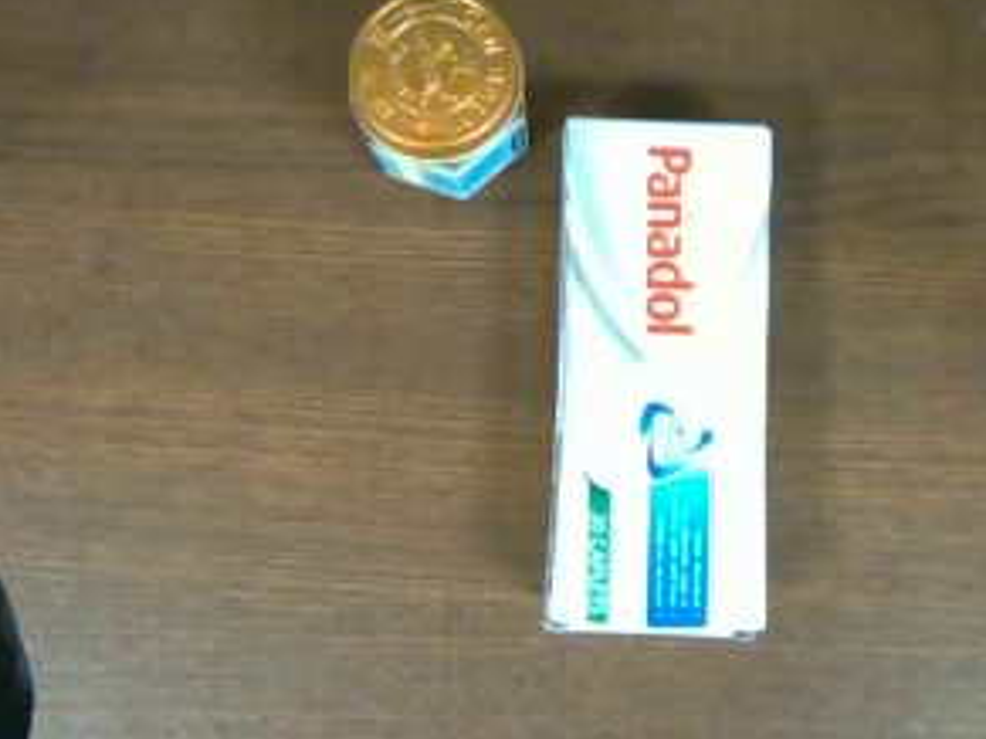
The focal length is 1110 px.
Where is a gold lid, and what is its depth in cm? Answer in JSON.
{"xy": [435, 79], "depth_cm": 24.9}
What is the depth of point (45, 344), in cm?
28.7
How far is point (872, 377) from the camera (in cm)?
28.8
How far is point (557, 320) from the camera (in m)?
0.290
